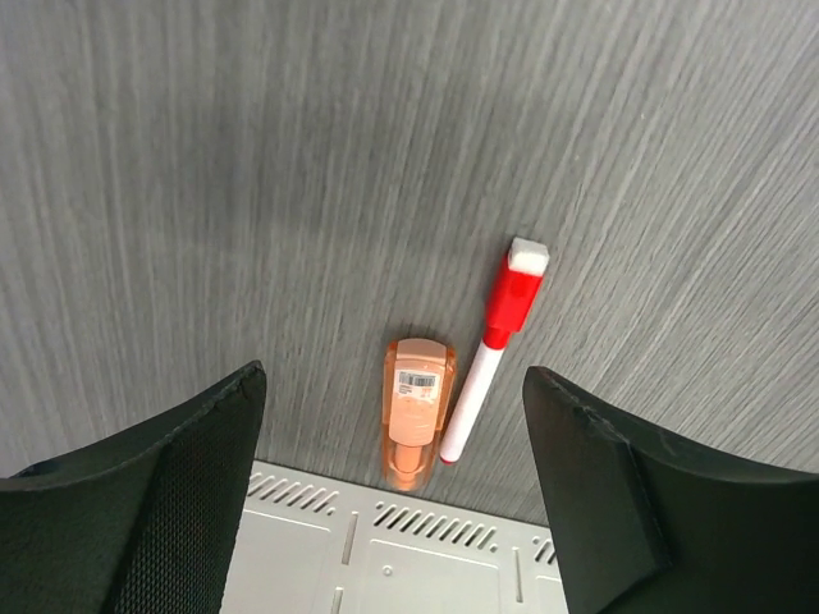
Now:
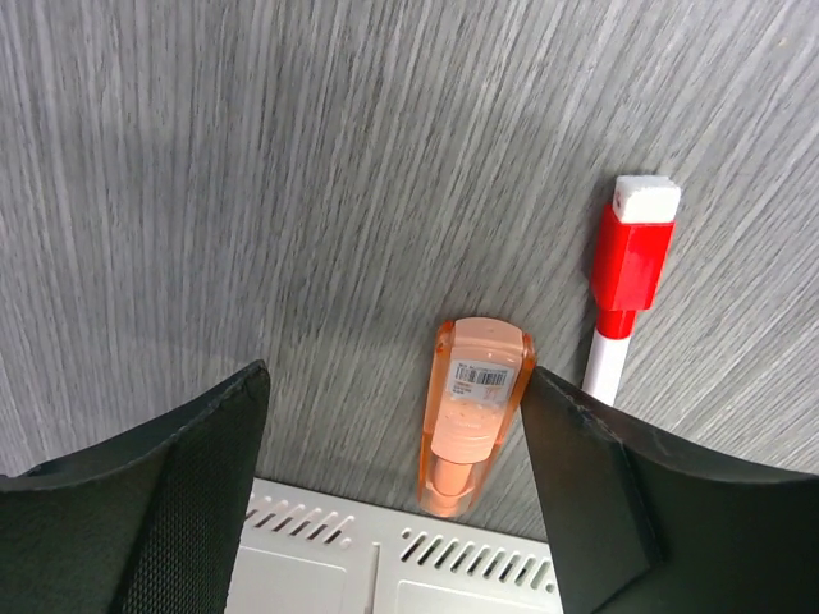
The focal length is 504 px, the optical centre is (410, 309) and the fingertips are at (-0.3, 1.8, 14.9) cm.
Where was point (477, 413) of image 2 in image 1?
[418, 408]
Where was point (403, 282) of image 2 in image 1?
[356, 314]
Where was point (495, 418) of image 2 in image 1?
[432, 411]
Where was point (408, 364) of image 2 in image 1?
[366, 373]
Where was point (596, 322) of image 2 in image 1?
[483, 337]
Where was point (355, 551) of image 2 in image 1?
[338, 518]
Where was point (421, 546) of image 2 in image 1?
[391, 515]
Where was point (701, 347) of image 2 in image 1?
[578, 356]
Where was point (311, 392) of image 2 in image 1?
[299, 394]
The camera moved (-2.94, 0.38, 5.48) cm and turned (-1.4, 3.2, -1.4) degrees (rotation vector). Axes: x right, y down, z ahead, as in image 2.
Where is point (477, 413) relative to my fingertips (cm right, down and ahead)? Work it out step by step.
Same point in image 1: (418, 408)
Lens distortion: small
Corrected for the turn = (418, 408) rotated by (1.4, -3.2, 1.4) degrees = (388, 395)
Disparity in x = 388 − 477 = -89 px
Pixels from centre = 388 − 410 = -22 px
Depth = (focal length × move right − pixels from centre × move ahead) / disparity = (504 × (-2.94) − (-22) × 5.48) / (-89) = (-1481.76 − (-120.56)) / (-89) = -1361.2 / (-89) = 15.3 cm
Right of the camera = (x − centre x) × depth / focal length = (477 − 410) × 15.3 / 504 = 2.0 cm
Down from the camera = (y − centre y) × depth / focal length = (413 − 309) × 15.3 / 504 = 3.2 cm
Offset = (right, down, depth) − fingertips = (2.0, 3.2, 15.3) − (-0.3, 1.8, 14.9) = (2.3, 1.4, 0.4) cm
Between the fingers? maybe
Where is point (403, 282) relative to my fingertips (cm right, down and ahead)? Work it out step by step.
Same point in image 1: (356, 314)
Lens distortion: small
Corrected for the turn = (356, 314) rotated by (1.4, -3.2, 1.4) degrees = (327, 300)
Disparity in x = 327 − 403 = -76 px
Pixels from centre = 327 − 410 = -83 px
Depth = (focal length × move right − pixels from centre × move ahead) / disparity = (504 × (-2.94) − (-83) × 5.48) / (-76) = (-1481.76 − (-454.84)) / (-76) = -1026.92 / (-76) = 13.5 cm
Right of the camera = (x − centre x) × depth / focal length = (403 − 410) × 13.5 / 504 = -0.2 cm
Down from the camera = (y − centre y) × depth / focal length = (282 − 309) × 13.5 / 504 = -0.7 cm
Offset = (right, down, depth) − fingertips = (-0.2, -0.7, 13.5) − (-0.3, 1.8, 14.9) = (0.1, -2.5, -1.4) cm
Between the fingers? no
